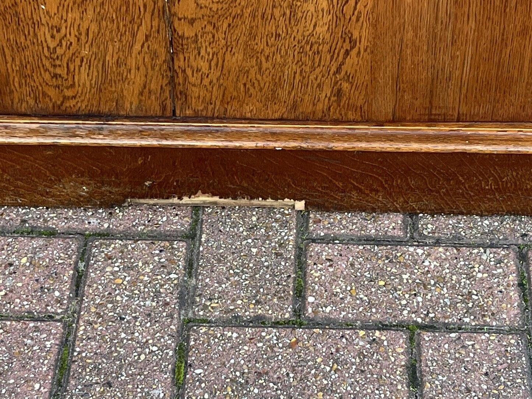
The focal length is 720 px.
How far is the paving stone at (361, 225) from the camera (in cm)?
76.3
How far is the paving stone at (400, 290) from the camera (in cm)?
71.3
